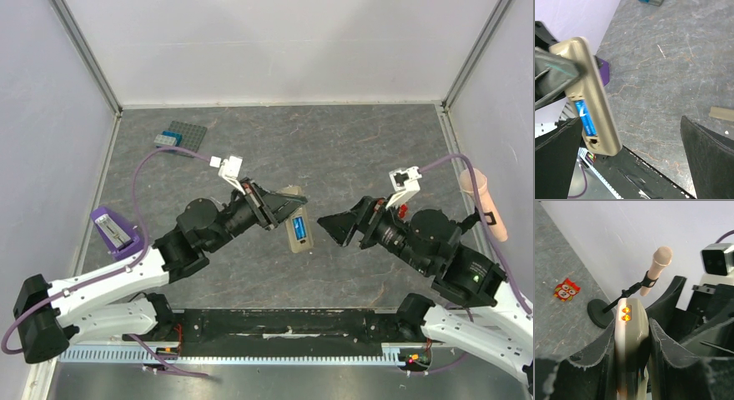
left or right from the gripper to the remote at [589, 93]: left
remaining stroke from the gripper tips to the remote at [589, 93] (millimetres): 35
